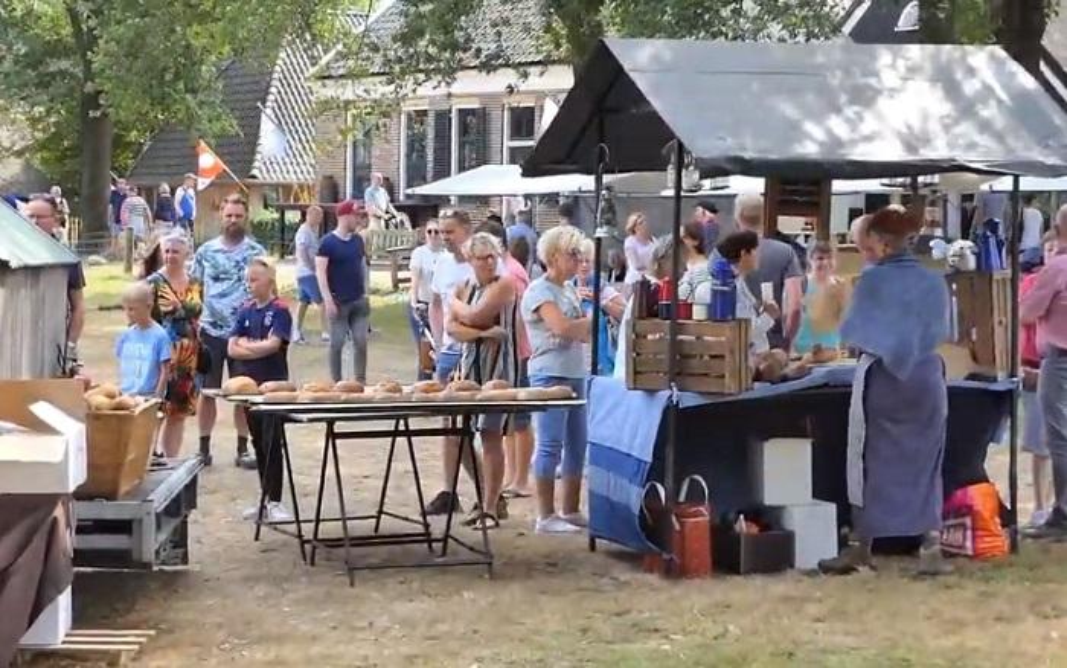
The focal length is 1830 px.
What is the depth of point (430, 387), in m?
8.84
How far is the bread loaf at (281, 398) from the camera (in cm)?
850.0
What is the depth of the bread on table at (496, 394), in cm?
862.5
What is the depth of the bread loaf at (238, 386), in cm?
885.2
